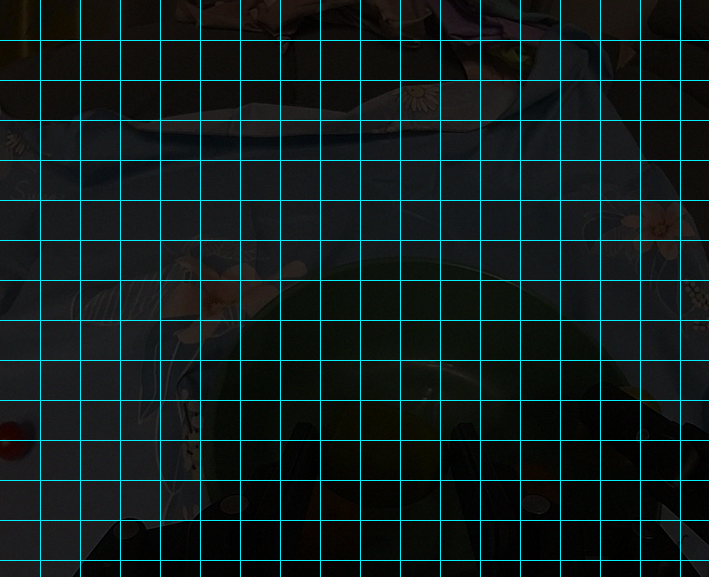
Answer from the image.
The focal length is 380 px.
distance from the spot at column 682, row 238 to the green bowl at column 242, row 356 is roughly 54.7 cm
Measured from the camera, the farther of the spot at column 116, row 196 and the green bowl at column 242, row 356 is the spot at column 116, row 196.
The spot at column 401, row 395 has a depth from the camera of 22.7 cm.
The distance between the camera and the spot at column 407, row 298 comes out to 22.3 cm.
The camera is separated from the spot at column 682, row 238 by 37.4 cm.
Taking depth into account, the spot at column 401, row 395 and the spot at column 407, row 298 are 6.0 cm apart.
